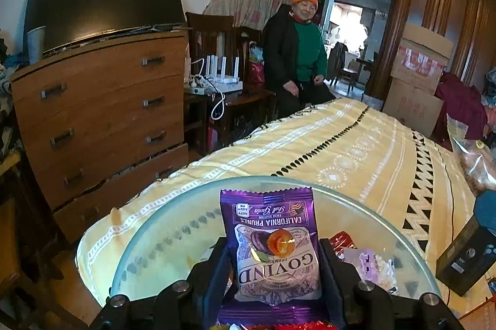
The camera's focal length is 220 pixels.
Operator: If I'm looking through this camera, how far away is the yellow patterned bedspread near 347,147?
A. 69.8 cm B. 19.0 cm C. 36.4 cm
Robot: A. 69.8 cm
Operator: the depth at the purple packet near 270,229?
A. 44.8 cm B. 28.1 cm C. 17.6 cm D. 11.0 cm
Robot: D. 11.0 cm
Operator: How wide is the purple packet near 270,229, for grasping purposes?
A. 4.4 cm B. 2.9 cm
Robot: A. 4.4 cm
